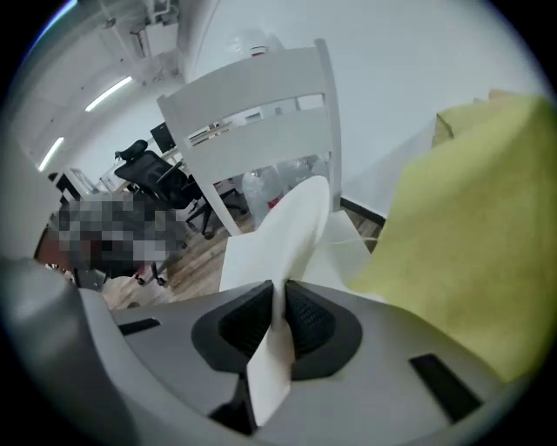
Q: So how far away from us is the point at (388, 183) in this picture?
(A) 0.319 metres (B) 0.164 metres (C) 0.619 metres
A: C
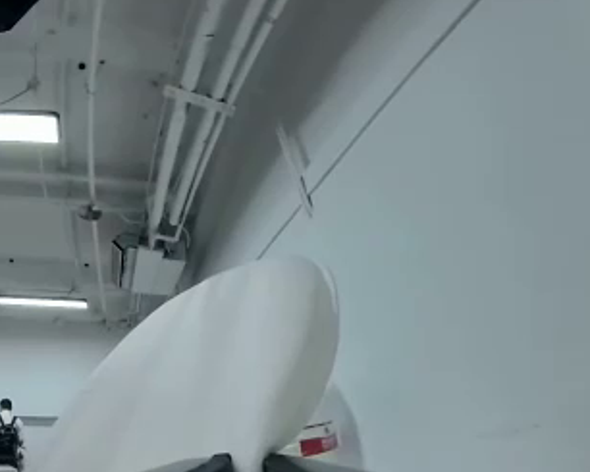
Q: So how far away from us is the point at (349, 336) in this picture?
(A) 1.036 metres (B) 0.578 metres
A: A
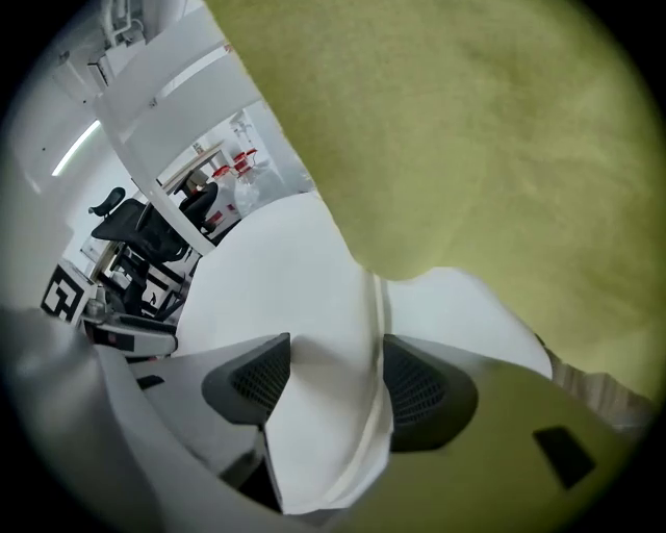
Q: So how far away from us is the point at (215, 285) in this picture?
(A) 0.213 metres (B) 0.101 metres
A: A
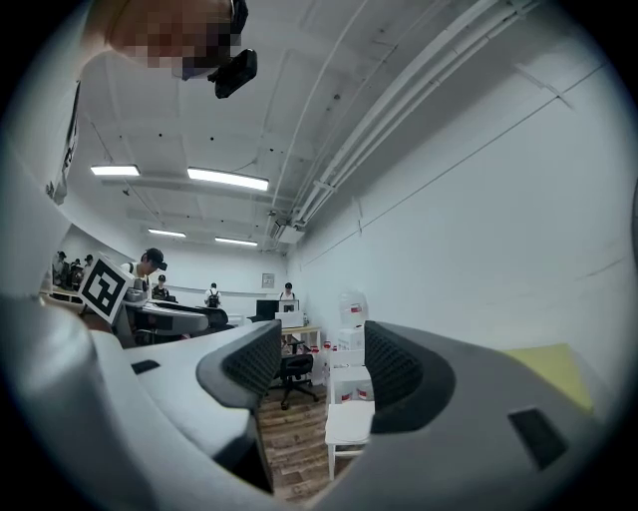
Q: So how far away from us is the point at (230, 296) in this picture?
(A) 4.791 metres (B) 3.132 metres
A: A
